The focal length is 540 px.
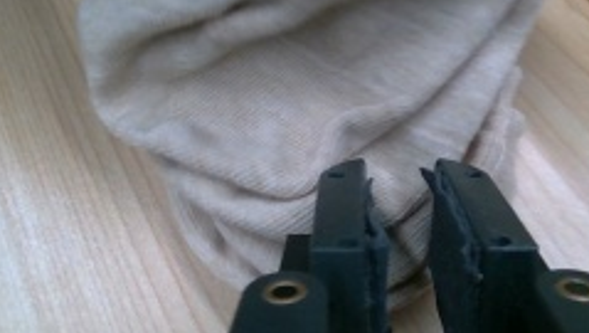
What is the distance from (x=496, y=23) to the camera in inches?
3.45

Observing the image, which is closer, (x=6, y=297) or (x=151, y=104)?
(x=151, y=104)

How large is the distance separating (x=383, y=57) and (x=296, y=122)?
0.02 m

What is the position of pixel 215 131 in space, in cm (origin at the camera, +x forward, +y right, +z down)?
(9.7, -1.4, -0.6)

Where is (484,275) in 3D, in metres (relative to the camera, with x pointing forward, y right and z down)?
(0.066, 0.024, 0.014)

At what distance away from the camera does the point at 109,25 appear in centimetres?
9.5

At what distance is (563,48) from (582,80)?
11 mm

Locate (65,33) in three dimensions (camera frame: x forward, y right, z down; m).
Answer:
(0.145, -0.058, -0.034)

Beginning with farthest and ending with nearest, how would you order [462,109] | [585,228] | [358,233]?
[585,228], [462,109], [358,233]

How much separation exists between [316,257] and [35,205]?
0.277 ft

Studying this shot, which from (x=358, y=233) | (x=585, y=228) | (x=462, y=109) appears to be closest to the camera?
(x=358, y=233)

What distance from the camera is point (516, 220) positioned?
71mm

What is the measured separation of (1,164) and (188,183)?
5.8cm

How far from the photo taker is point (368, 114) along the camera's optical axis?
0.09 m

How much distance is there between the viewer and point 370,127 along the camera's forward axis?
8.9cm

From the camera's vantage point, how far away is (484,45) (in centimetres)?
9.1

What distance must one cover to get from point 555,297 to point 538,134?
0.08 metres

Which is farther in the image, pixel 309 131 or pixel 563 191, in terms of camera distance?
pixel 563 191

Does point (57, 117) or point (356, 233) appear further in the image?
point (57, 117)

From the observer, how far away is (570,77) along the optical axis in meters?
0.13

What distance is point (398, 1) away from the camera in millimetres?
93

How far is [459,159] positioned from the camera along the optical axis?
0.309ft

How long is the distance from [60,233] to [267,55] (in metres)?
0.06
